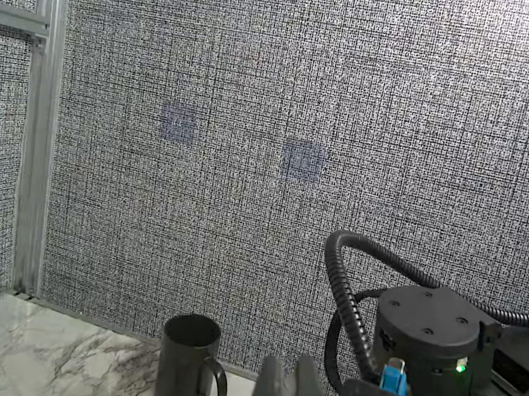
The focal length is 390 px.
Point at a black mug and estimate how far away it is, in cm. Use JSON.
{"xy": [191, 368], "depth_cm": 51.4}
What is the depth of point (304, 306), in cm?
67.0
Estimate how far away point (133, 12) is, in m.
0.686
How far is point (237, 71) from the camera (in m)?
0.657
